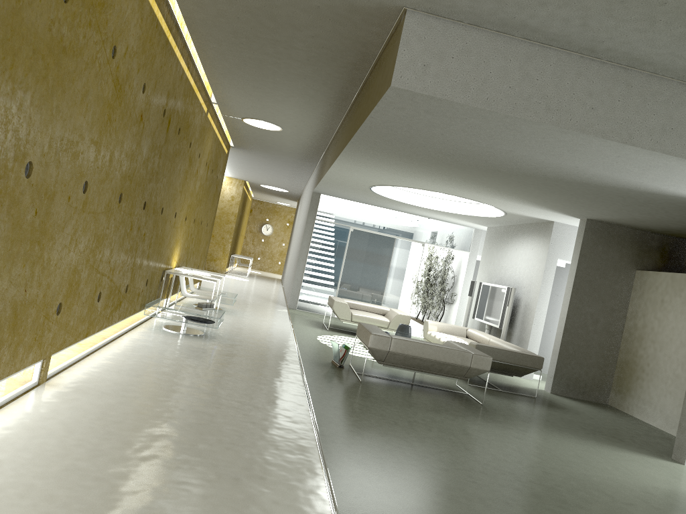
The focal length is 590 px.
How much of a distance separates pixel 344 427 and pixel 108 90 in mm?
3152

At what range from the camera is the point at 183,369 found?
18.4 ft

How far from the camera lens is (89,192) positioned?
14.5ft

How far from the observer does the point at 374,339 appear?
22.2 feet

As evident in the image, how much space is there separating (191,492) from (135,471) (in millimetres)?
347

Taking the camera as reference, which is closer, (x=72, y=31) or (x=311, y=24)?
(x=72, y=31)

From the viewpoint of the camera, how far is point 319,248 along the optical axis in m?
13.5

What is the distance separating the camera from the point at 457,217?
12.6 m

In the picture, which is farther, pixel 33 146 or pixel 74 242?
pixel 74 242

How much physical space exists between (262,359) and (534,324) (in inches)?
205

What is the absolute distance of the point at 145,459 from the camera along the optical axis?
10.9 feet

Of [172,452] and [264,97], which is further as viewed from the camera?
[264,97]

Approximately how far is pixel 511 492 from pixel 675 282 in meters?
5.46

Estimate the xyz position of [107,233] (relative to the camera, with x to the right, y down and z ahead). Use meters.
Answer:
(-2.03, -0.20, 5.11)

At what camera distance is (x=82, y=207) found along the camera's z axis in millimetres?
4315

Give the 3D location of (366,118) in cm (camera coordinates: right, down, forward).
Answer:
(23, -133, 570)

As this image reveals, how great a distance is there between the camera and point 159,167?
21.7 feet

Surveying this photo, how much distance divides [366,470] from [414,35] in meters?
3.19

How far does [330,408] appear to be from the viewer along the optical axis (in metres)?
5.30

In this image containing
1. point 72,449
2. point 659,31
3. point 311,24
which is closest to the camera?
point 72,449

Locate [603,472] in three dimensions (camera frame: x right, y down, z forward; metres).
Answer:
(2.24, 1.85, 5.09)

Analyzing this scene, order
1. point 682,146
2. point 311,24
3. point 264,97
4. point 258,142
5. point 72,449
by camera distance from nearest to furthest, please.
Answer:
point 72,449, point 682,146, point 311,24, point 264,97, point 258,142

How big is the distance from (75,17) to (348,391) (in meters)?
4.20
